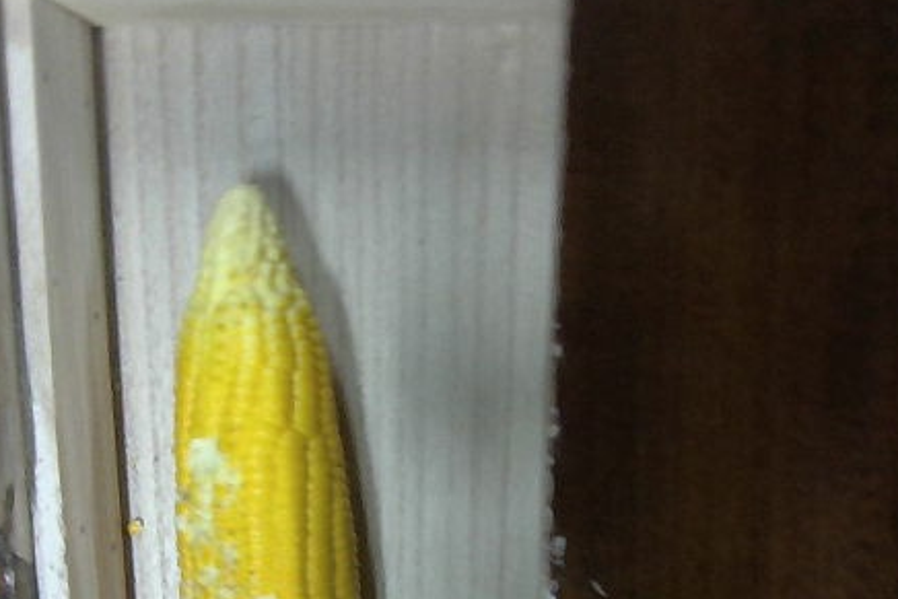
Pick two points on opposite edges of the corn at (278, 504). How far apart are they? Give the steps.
Real size ≈ 4.7 cm
Edge pixels: (177, 514), (349, 498)
Apparent size = √((349 - 177)² + (514 - 498)²) = 173 px
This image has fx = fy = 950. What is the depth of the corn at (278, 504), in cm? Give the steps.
Depth = focal length · real size / apparent size = 950 · 4.7 / 173 = 25.8 cm
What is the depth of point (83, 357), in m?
0.27
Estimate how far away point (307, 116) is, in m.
0.28
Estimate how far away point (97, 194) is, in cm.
28.2
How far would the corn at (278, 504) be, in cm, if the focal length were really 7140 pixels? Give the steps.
Depth = focal length · real size / apparent size = 7140 · 4.7 / 173 = 194.0 cm
